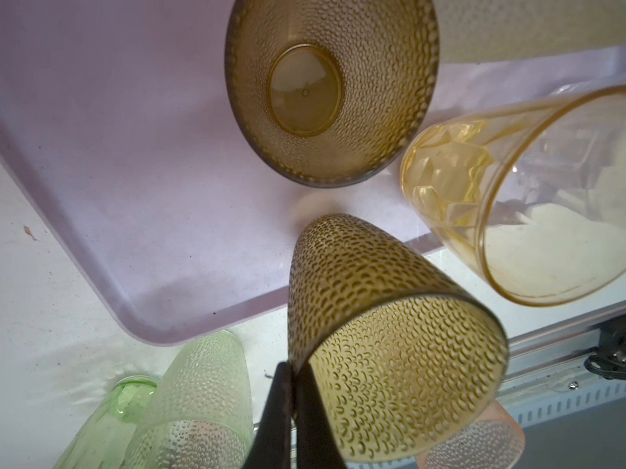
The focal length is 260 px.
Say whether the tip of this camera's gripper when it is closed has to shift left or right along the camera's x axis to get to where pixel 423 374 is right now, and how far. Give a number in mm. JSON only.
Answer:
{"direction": "right", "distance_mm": 58}

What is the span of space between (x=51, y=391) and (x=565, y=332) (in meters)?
0.479

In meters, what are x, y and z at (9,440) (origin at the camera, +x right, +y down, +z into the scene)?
(-0.281, 0.179, 0.221)

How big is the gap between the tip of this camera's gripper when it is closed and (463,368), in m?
0.071

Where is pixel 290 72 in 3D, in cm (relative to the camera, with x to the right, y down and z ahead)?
(-1.4, -8.9, 15.3)

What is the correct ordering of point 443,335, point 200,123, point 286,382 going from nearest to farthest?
point 286,382 < point 443,335 < point 200,123

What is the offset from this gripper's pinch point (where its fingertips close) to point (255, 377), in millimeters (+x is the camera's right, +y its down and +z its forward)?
(-45, 74, 147)

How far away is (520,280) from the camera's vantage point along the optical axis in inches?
4.97

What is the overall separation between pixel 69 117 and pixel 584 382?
0.510 metres

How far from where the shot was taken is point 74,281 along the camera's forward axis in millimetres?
177

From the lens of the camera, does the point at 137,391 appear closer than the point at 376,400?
No

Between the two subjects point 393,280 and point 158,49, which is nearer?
point 393,280

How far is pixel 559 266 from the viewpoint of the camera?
128mm

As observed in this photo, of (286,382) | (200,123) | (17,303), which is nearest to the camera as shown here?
(286,382)

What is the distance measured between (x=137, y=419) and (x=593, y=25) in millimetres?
292

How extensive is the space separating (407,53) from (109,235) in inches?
7.75

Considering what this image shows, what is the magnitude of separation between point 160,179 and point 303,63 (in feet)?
0.361

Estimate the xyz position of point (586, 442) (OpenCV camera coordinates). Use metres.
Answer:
(0.334, 0.240, 0.357)

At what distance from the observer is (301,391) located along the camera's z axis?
0.255 feet

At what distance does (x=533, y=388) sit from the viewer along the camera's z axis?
303 millimetres

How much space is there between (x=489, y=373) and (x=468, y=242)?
0.046 meters

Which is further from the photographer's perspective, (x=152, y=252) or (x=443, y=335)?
(x=152, y=252)

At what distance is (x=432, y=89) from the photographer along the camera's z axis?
0.096 m

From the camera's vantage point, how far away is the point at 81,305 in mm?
185

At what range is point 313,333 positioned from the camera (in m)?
0.083

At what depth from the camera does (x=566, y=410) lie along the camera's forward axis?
32.5cm

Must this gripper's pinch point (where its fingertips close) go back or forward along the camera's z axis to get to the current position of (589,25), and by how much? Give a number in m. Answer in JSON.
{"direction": "back", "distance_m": 0.023}
